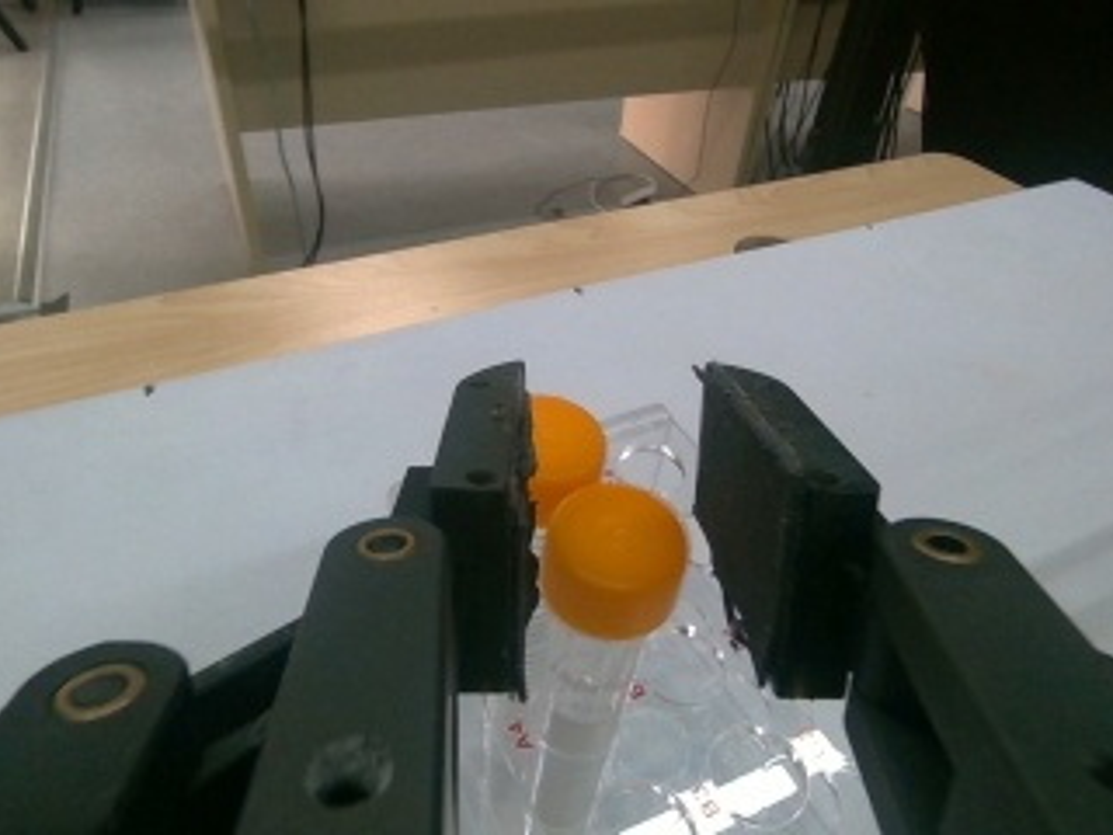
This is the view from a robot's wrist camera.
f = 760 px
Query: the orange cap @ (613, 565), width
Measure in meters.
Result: 0.016
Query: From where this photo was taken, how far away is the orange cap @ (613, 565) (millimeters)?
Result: 91
